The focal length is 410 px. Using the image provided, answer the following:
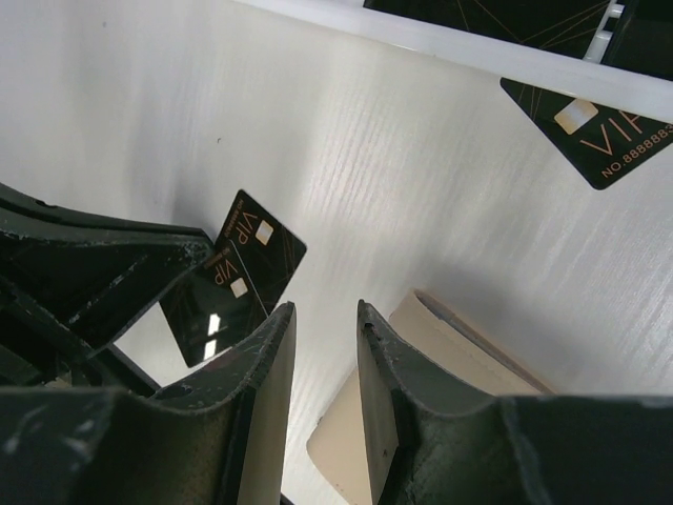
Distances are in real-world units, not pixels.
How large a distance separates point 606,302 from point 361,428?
0.113m

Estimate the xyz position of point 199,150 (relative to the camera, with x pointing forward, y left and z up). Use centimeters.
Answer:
(23.4, 7.8, 6.0)

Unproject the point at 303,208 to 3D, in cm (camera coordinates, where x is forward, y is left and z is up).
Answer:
(20.2, 1.6, 2.3)

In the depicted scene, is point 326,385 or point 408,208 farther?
point 326,385

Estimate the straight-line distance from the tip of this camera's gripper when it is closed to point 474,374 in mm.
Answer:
60

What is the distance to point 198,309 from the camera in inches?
10.03

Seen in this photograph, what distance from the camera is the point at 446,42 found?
0.118 m

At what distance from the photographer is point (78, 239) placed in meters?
0.184

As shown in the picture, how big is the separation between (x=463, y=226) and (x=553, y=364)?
6.2 cm

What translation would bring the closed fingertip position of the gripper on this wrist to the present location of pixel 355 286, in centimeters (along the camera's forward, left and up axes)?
(4.4, -1.3, 0.6)

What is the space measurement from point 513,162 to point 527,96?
0.076 feet

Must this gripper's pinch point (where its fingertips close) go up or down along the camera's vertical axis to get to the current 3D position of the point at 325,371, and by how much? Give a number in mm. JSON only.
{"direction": "down", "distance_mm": 39}

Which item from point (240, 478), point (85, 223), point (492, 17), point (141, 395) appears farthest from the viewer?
point (141, 395)

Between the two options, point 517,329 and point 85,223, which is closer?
point 517,329

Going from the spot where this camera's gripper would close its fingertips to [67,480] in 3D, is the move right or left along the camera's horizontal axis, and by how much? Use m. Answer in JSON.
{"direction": "left", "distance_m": 0.016}

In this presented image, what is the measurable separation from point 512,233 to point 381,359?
0.089 metres

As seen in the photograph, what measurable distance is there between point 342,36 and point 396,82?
0.113 feet

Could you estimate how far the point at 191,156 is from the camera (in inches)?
9.36

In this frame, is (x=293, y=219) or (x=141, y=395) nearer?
(x=293, y=219)

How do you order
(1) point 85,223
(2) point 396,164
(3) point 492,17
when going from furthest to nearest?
(1) point 85,223 → (2) point 396,164 → (3) point 492,17

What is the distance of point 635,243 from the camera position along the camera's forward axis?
0.134 metres

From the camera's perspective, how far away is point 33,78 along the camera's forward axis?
31.7cm

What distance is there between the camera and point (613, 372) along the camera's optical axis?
143 millimetres

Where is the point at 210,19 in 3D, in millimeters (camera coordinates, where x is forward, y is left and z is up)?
(215, 66, 125)

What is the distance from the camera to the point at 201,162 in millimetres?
234

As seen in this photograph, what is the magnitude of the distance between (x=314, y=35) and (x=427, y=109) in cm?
6.5

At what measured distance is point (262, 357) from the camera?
0.305ft
